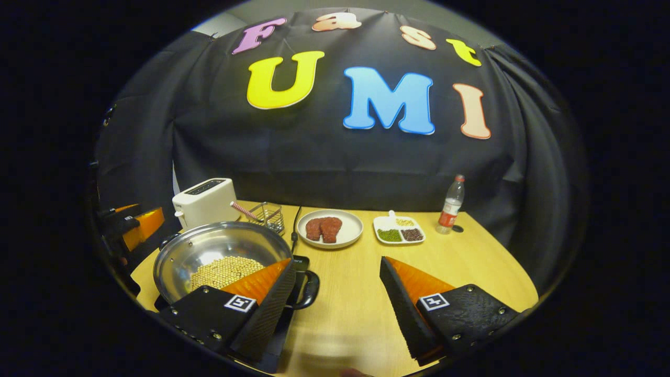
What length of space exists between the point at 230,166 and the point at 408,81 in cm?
82.3

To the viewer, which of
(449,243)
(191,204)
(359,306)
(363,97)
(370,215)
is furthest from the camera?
(370,215)

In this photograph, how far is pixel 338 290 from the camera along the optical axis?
0.297m

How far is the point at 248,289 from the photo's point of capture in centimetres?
8.3

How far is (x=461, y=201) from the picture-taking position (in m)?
0.427

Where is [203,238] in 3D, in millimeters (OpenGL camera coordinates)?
(-273, -107, -257)

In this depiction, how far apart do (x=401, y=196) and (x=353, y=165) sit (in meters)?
0.230

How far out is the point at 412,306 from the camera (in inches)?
2.62

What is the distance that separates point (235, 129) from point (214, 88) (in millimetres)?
289

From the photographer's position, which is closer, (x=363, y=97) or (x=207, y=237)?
(x=207, y=237)

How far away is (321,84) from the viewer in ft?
1.620

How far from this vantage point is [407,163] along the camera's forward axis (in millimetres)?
569

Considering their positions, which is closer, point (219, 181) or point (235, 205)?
point (235, 205)

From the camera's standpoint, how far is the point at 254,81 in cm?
48.3

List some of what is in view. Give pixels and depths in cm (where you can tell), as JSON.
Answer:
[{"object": "induction cooktop", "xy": [281, 324]}, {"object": "divided dish", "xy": [399, 230], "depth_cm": 49.0}, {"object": "toaster", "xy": [205, 201], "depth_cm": 34.9}, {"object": "wire basket", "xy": [268, 217]}, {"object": "bottle", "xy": [451, 205], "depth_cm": 43.9}]

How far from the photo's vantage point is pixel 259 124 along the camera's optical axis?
56.0 centimetres

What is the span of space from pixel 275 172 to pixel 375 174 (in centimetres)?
38.4

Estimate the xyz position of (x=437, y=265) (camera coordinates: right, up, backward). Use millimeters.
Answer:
(263, -213, -344)
